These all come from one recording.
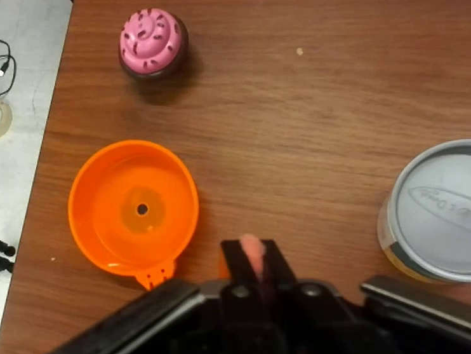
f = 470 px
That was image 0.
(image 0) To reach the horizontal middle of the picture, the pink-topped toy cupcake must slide right.
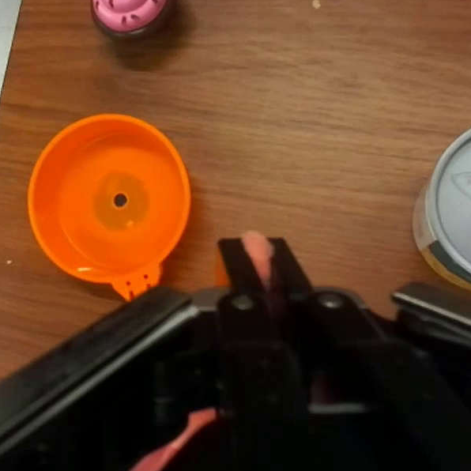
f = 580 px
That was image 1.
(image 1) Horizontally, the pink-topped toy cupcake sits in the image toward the left.
